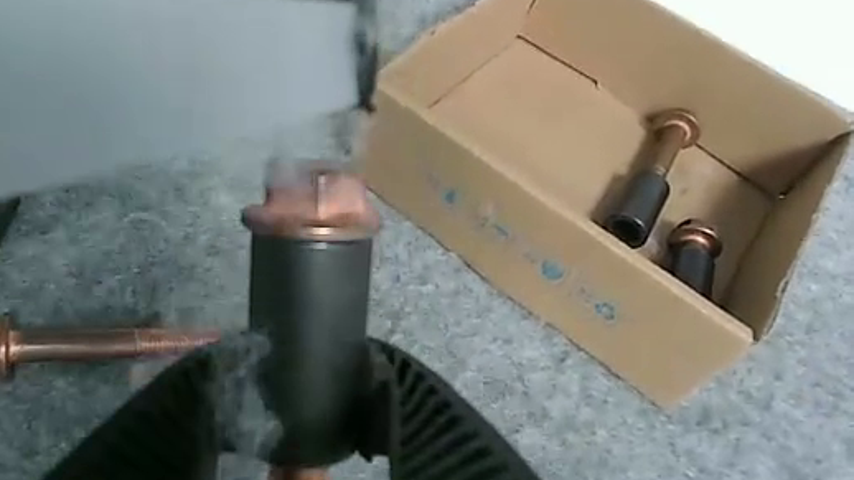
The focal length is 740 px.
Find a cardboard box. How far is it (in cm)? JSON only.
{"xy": [508, 131], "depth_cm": 36.9}
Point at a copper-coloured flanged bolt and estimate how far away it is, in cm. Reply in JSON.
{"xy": [694, 244], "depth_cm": 32.7}
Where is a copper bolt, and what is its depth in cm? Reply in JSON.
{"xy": [5, 345], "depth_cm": 22.4}
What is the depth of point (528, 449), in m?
0.258
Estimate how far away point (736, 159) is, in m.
0.371
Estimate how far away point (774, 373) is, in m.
0.311
